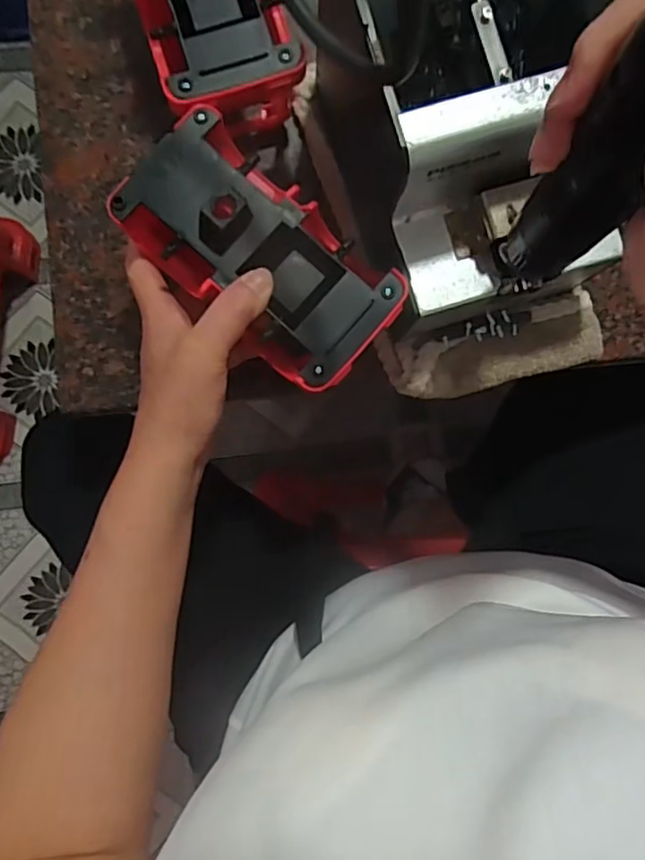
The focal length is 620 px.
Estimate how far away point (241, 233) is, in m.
0.319
